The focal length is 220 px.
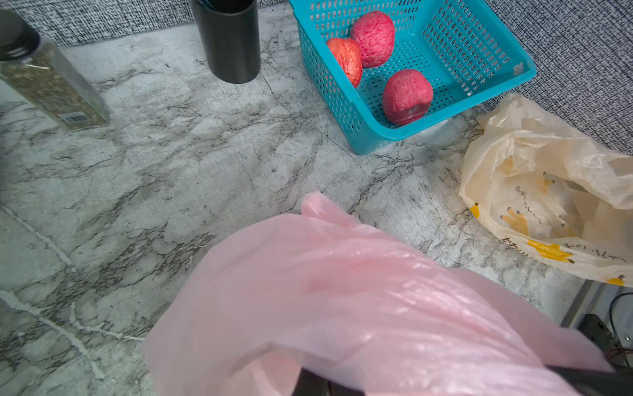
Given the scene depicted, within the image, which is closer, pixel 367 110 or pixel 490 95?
pixel 367 110

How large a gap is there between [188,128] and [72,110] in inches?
4.24

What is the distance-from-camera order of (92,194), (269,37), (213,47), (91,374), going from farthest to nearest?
1. (269,37)
2. (213,47)
3. (92,194)
4. (91,374)

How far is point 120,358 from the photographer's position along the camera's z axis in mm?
211

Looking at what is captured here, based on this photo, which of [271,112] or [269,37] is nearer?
[271,112]

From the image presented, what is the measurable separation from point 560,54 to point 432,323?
0.58m

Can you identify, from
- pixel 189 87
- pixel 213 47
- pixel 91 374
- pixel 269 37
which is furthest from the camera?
pixel 269 37

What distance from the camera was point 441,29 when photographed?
0.43 metres

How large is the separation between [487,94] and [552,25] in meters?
0.25

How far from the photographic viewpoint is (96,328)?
0.703 feet

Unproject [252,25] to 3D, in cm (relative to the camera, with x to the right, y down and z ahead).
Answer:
(-9.0, -20.9, 28.1)

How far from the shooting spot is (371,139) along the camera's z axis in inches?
11.03

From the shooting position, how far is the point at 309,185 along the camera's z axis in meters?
0.31

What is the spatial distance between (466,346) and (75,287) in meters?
0.33

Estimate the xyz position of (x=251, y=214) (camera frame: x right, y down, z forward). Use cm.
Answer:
(-9.2, 1.4, 28.1)

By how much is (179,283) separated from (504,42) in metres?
0.58

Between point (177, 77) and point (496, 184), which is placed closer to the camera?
point (177, 77)

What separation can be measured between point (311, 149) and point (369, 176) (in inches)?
3.73

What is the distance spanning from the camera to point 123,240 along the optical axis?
0.791 ft

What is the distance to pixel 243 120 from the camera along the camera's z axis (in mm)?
319

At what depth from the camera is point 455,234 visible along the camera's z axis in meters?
0.34

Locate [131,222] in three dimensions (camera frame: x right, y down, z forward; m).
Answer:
(-0.216, 0.022, 0.248)

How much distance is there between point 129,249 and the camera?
24.0 cm
